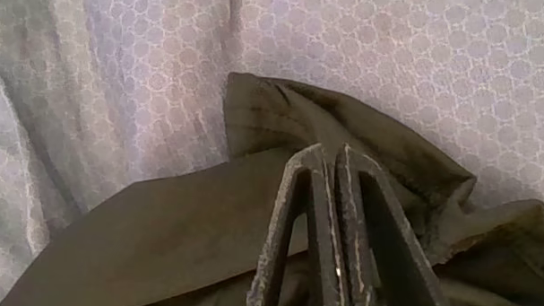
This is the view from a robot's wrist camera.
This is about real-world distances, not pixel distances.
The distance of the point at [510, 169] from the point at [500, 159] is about 0.5 centimetres.
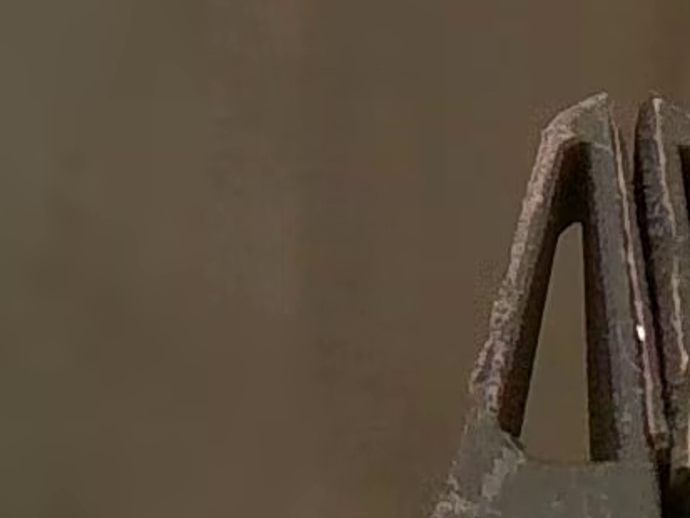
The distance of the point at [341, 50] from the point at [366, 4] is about 1.6 centimetres.
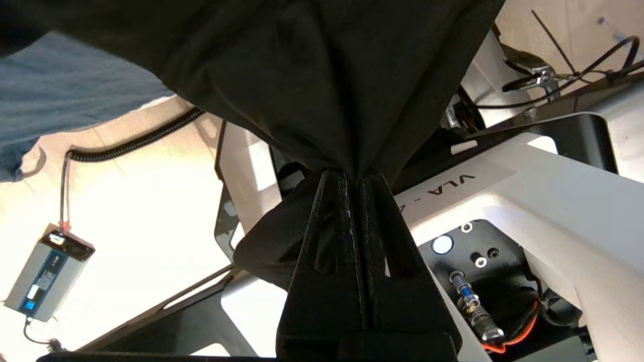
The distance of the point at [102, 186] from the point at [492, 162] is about 89.8 centimetres.
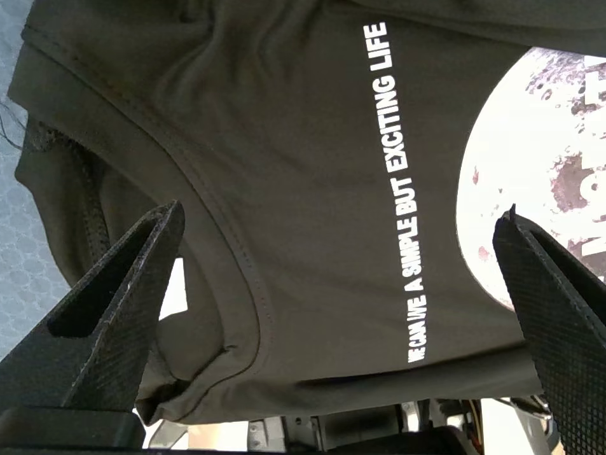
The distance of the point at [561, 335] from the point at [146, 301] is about 9.5 centimetres.
